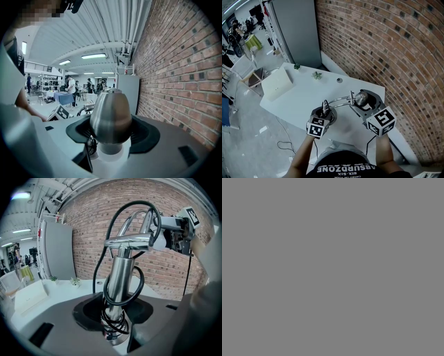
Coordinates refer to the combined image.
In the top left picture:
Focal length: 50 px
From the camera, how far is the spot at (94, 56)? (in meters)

2.07 meters

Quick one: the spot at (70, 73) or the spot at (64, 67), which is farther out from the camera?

The spot at (70, 73)

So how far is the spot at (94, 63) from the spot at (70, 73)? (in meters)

2.91 meters

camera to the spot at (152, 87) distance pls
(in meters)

0.68 meters

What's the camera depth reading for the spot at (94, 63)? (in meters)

3.68 meters

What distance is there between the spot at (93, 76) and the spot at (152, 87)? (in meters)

4.15 meters

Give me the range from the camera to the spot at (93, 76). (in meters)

4.13 meters

